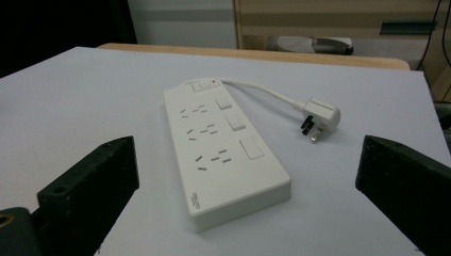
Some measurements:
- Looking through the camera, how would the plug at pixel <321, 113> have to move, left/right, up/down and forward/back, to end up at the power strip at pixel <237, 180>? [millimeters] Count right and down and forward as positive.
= [-89, 58, -47]
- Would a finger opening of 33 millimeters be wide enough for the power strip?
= No.
